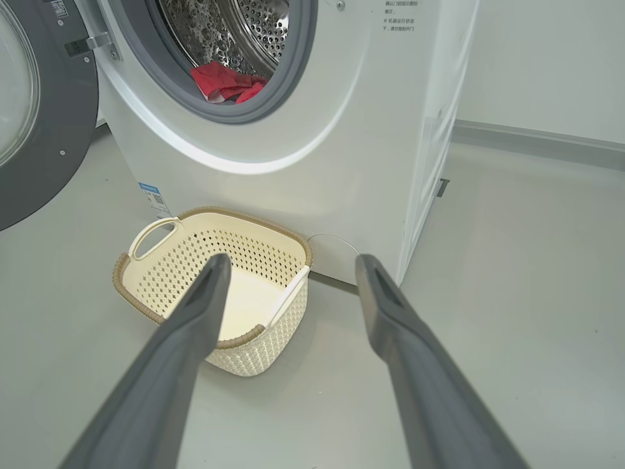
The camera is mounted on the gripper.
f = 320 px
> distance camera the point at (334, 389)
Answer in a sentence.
The depth is 49.1 cm.
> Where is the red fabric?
It is inside the drum of the washing machine.
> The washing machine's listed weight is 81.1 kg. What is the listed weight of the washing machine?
81.1 kg
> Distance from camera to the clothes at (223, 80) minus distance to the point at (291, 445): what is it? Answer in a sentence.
The clothes at (223, 80) sits 12.1 cm further back.
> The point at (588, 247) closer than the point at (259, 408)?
nope
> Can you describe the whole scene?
A white front-loading washing machine stands on a plain grey floor with its round door open and some red fabric in its metal drum. An empty cream basket with a tan rim sits on the floor in front of the machine. Two dark gripper fingers reach in from the bottom of the view.
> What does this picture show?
A two-fingered gripper faces an open front-loading washing machine with red fabric inside and a cream basket on the floor in front of it.
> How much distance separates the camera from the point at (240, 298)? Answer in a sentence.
It's about 62.9 cm away.
